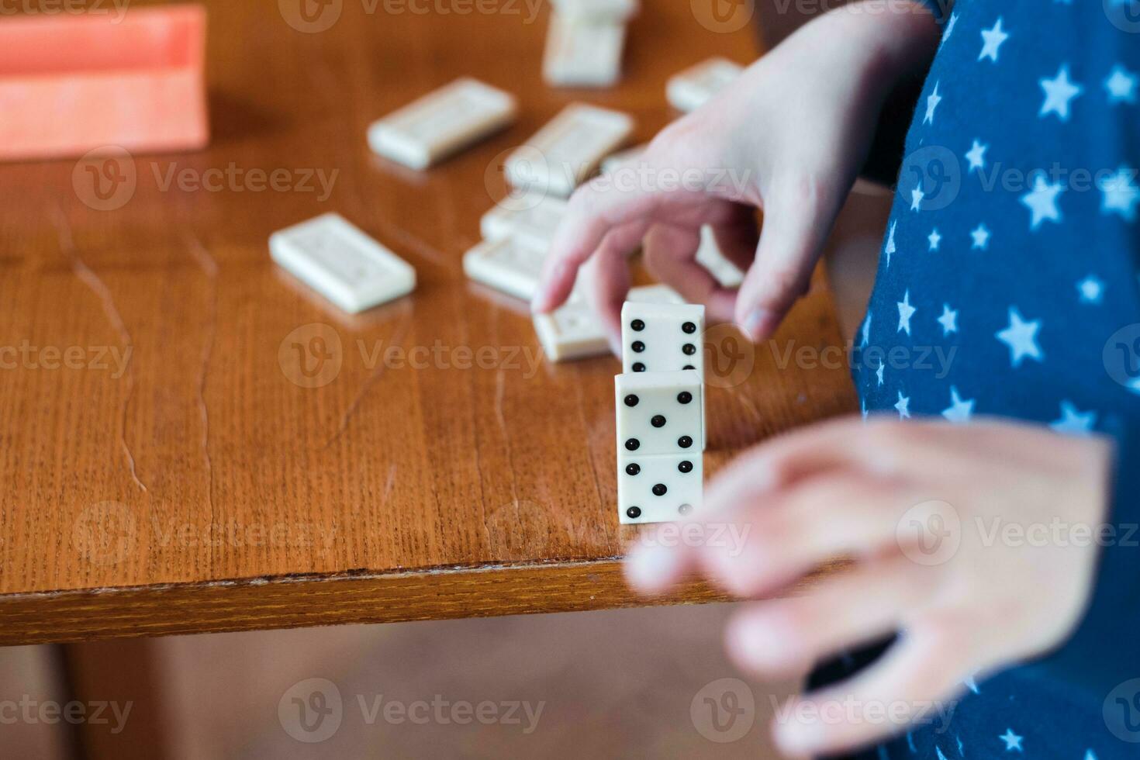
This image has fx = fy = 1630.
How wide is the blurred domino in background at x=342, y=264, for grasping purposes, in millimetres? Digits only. 23
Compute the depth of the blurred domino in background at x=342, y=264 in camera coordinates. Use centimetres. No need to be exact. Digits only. 48
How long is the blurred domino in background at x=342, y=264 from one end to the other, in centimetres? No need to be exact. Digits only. 4
